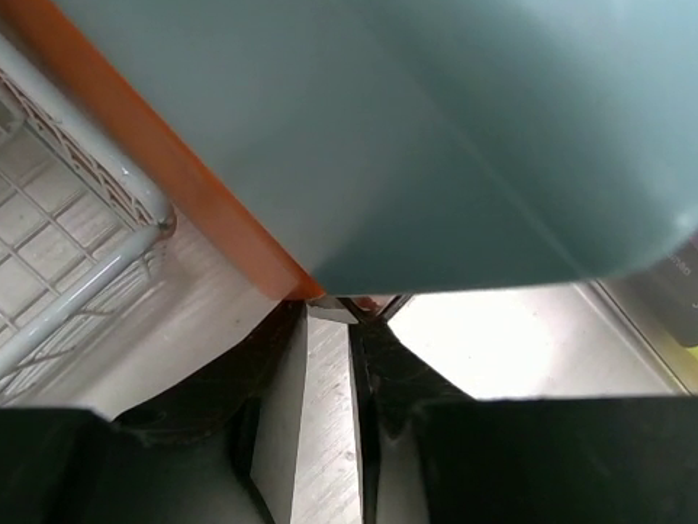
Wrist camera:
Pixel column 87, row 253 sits 15 centimeters from the camera.
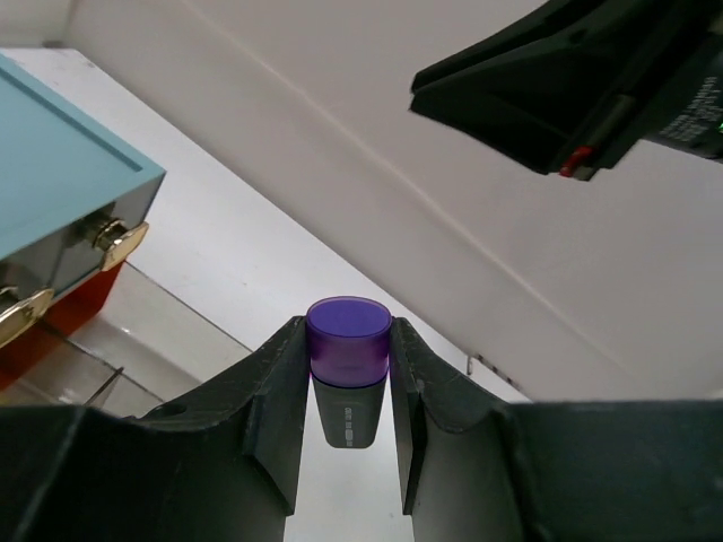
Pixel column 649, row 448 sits 3 centimeters from the camera.
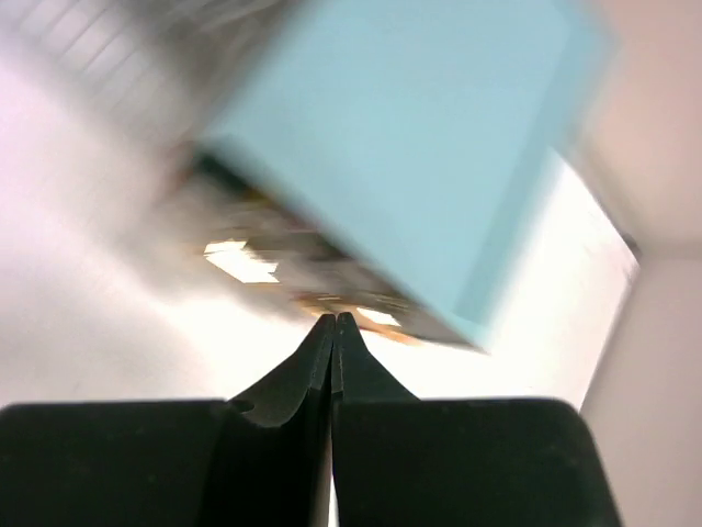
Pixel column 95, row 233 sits 27 centimeters from the camera.
